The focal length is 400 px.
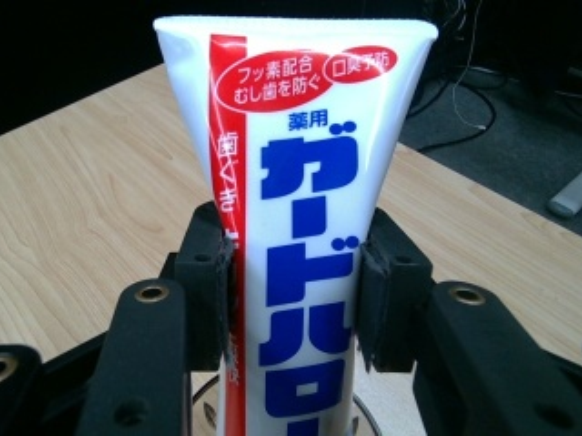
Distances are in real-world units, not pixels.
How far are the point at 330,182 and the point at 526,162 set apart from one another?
1506mm

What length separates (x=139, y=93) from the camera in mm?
469

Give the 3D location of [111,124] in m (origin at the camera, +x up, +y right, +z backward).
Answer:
(0.105, -0.202, -0.426)

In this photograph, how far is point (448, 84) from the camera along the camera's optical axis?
167.7 cm

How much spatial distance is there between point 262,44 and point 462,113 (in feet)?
5.410

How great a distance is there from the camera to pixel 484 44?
5.527ft

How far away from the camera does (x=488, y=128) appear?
1489 millimetres

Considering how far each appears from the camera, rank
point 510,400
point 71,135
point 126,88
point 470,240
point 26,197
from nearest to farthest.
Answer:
point 510,400 → point 470,240 → point 26,197 → point 71,135 → point 126,88

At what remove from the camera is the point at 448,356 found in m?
0.064

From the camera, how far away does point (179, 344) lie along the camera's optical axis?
0.188 feet

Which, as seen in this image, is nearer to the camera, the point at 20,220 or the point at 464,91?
the point at 20,220

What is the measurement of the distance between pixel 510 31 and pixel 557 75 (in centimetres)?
32.0

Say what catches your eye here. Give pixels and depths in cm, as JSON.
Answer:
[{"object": "tube", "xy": [297, 182], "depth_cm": 7.9}]

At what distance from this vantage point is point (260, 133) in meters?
0.075

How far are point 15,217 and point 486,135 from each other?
1489mm

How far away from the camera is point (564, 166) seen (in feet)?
4.450

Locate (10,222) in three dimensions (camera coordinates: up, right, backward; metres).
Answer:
(-0.004, -0.252, -0.331)

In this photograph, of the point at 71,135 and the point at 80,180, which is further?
the point at 71,135
